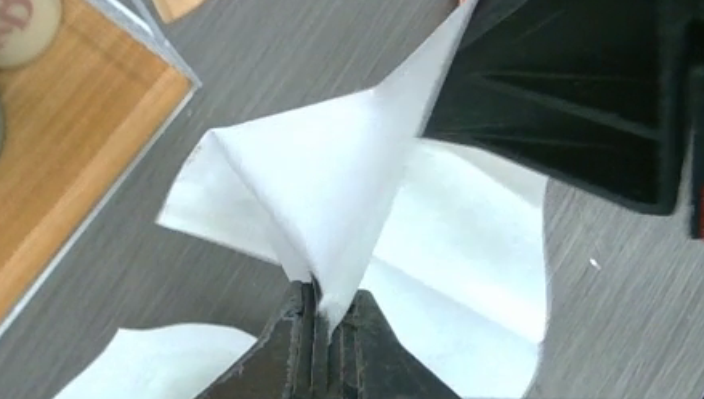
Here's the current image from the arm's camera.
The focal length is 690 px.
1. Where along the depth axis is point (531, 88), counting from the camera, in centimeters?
15.9 cm
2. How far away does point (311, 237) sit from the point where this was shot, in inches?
5.8 in
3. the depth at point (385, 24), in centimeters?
47.3 cm
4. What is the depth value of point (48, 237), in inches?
17.5 in
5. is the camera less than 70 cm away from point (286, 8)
yes
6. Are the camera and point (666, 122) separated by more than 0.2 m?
no
